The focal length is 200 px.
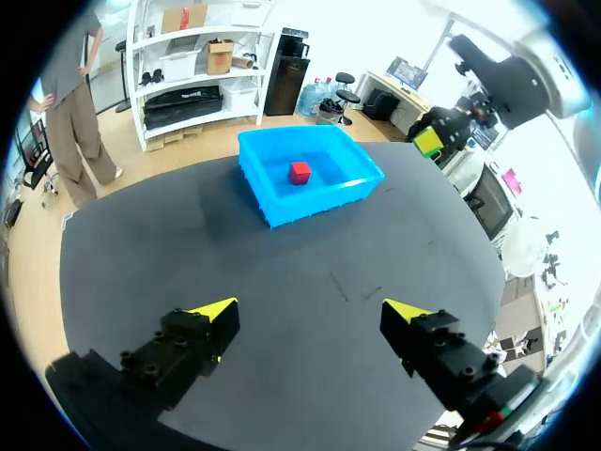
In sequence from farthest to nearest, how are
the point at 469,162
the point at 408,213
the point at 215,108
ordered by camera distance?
the point at 469,162 > the point at 215,108 > the point at 408,213

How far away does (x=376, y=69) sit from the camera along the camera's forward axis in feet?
6.150

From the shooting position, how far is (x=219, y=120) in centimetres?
152.9

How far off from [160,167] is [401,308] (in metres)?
1.617

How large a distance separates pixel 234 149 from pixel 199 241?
1358 millimetres

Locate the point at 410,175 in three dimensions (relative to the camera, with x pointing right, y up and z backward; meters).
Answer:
(0.305, 0.165, -0.524)

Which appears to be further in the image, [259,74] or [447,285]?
[259,74]

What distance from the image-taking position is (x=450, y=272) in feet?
1.208

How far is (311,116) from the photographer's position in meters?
1.952

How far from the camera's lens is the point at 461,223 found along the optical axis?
50.2cm

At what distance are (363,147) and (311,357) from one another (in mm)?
523

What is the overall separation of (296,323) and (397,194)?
378 mm

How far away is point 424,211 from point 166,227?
56.0 cm

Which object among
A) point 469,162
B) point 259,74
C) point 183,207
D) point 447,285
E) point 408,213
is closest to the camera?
point 183,207

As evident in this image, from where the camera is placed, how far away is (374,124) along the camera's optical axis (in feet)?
7.673

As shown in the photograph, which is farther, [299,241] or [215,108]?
[215,108]

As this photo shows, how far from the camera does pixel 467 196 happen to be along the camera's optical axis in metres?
1.169

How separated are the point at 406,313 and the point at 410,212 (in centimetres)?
39.9

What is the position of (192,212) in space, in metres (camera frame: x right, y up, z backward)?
(-0.185, 0.027, -0.275)

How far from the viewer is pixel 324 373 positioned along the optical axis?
0.210 metres

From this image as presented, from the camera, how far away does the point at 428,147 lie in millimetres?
178

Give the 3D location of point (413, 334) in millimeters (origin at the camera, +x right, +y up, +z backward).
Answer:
(46, -47, -70)
